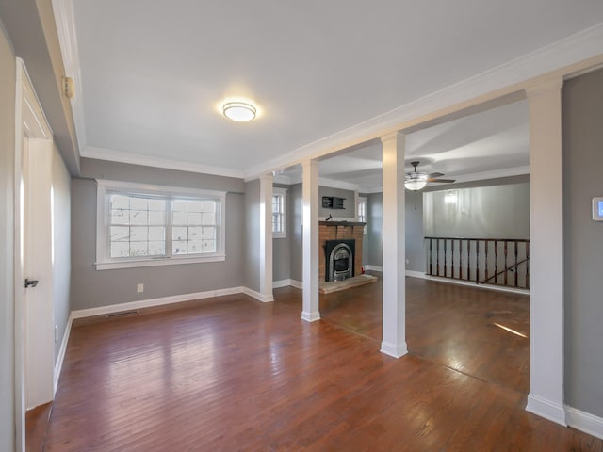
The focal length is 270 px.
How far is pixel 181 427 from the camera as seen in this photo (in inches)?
72.3

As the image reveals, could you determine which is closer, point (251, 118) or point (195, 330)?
point (251, 118)

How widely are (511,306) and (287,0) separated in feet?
17.8

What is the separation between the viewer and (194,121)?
117 inches

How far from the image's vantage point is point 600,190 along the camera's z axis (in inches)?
66.9

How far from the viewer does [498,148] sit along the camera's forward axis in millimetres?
4051

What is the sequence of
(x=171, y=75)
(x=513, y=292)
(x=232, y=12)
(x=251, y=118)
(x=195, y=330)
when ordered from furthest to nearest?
(x=513, y=292) → (x=195, y=330) → (x=251, y=118) → (x=171, y=75) → (x=232, y=12)

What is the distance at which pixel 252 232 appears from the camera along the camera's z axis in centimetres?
535

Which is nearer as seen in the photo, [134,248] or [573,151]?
[573,151]

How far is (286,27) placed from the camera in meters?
1.62

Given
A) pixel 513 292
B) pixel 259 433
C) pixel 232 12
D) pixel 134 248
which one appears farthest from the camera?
pixel 513 292

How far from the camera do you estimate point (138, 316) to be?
159 inches

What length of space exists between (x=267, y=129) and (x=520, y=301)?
17.3ft

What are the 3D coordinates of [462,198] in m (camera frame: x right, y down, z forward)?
(3.82, -0.66, 6.44)

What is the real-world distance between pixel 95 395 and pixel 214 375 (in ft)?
3.00

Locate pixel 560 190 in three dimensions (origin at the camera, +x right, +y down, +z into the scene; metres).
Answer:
(1.73, -0.24, 1.81)

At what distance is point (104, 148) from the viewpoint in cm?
396

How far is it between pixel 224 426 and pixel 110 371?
144 cm

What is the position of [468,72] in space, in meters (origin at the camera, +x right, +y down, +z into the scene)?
(1.27, -1.17, 2.05)

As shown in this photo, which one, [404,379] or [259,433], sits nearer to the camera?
[259,433]

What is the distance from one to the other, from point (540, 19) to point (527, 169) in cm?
497

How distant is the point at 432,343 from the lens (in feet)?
10.3

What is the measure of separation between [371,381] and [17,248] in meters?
2.58
